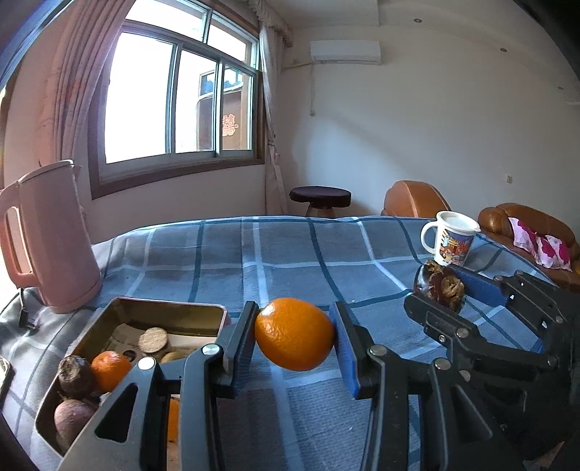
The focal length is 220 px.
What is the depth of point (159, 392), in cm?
5.7
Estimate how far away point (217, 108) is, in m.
1.494
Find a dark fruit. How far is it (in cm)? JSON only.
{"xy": [438, 282], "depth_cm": 11.9}
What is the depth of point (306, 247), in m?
0.392
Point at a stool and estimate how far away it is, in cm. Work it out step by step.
Pixel: (323, 198)
Opposite edges: (291, 199), (350, 204)
Span in pixels = sqrt((350 - 291)^2 + (204 - 199)^2) = 59 px
True span: about 57.0 cm
Distance = focal length * true span / span in pixels = 220 * 57.0 / 59 = 212.5 cm
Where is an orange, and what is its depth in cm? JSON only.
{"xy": [294, 334], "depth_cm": 9.2}
